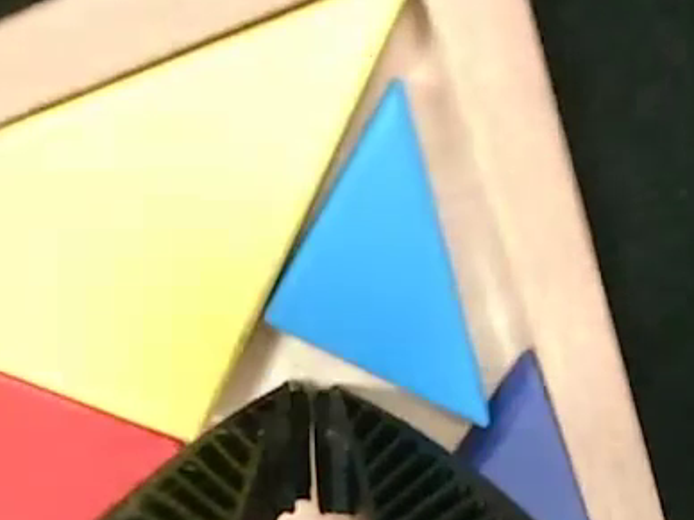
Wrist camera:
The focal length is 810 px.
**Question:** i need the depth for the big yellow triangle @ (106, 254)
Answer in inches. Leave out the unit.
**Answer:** 4.5

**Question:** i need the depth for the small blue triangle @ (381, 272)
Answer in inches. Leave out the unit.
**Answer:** 4.4

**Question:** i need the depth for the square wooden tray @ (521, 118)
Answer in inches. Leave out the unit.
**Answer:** 4.1

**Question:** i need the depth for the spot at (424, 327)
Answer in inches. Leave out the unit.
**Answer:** 4.5

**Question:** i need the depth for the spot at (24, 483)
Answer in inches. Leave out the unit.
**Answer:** 5.1

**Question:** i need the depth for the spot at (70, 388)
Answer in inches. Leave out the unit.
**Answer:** 4.9

